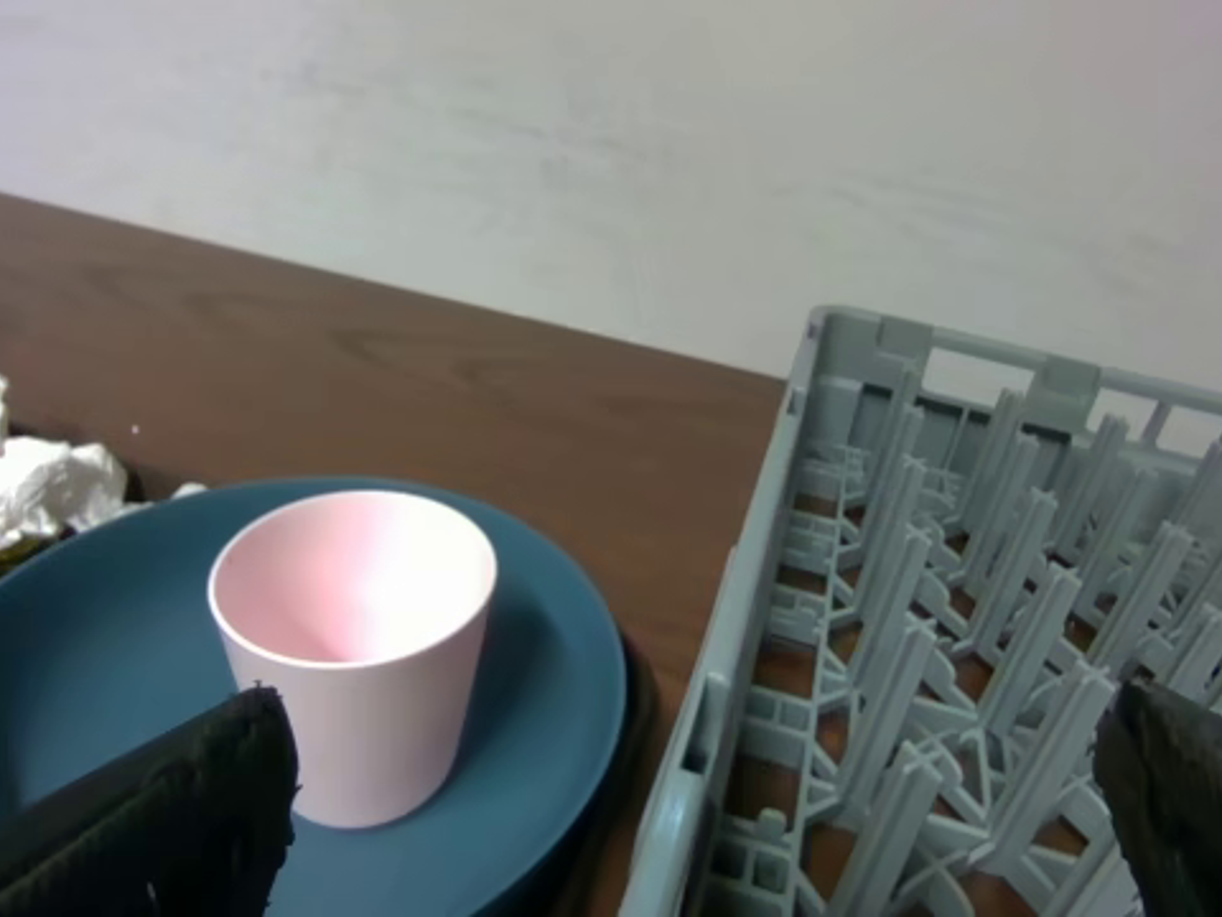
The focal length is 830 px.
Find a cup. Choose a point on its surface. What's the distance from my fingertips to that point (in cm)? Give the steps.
Where the fingertips would meet: pixel (680, 759), depth: about 9.5 cm
Cup: pixel (352, 576), depth: about 26.6 cm
Forward = object depth - fingertip depth = 26.6 - 9.5 = 17.1 cm
Right of the fingertips: about -10.6 cm
Down from the fingertips: about 0.4 cm
Distance = sqrt(forward^2 + right^2 + down^2) = sqrt(17.1^2 + (-10.6)^2 + 0.4^2) = 20.1 cm
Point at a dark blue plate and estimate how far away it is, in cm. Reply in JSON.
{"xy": [75, 661], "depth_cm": 26.7}
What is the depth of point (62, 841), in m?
0.064
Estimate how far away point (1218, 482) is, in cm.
44.8
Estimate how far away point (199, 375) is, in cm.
48.7
